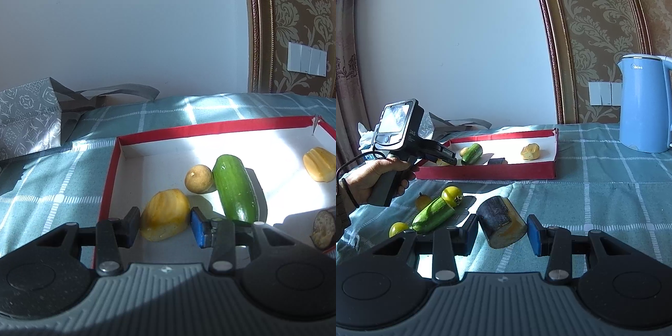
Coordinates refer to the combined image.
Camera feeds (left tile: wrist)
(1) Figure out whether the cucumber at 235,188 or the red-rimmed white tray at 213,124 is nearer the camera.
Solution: It looks like the cucumber is nearer.
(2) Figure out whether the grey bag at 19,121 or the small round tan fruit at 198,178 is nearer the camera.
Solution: It looks like the small round tan fruit is nearer.
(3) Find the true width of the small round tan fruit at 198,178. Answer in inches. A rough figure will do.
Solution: Looks like 1 inch.
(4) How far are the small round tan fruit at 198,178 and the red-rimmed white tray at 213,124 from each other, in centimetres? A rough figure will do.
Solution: ~9 centimetres
